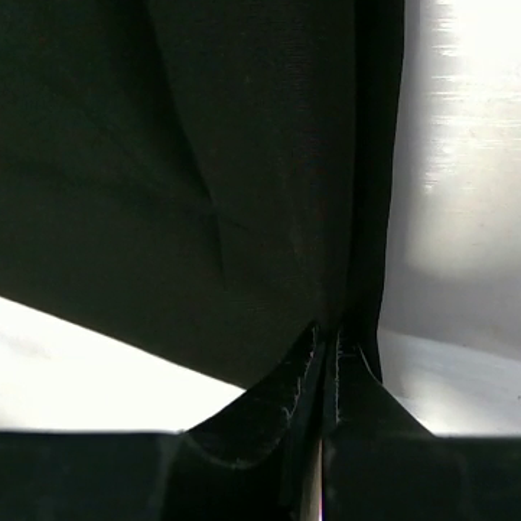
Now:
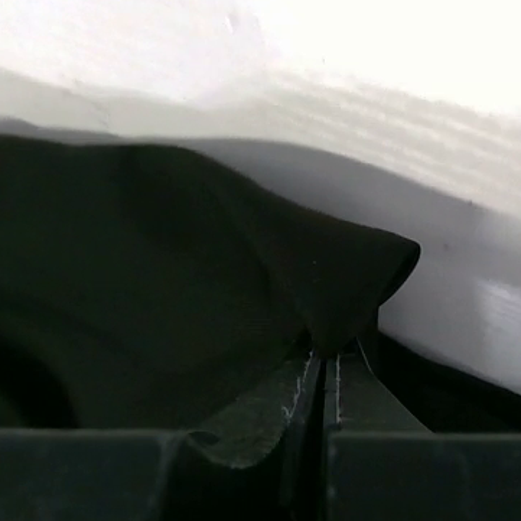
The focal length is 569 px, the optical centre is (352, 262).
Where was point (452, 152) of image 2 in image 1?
out of view
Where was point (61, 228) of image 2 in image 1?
out of view
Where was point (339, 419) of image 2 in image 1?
on the gripper
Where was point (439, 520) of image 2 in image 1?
on the gripper
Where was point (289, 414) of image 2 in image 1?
on the gripper
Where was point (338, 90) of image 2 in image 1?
out of view
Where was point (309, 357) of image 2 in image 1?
on the gripper
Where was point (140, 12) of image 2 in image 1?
out of view
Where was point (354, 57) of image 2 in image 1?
out of view
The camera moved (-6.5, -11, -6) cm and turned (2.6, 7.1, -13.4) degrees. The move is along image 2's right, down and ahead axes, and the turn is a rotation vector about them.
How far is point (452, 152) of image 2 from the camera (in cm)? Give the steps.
Same point in image 1: out of view, so can't triangulate
Depth ≈ 15.1 cm
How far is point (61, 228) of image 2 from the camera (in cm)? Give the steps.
Same point in image 1: out of view, so can't triangulate
Depth ≈ 22.2 cm
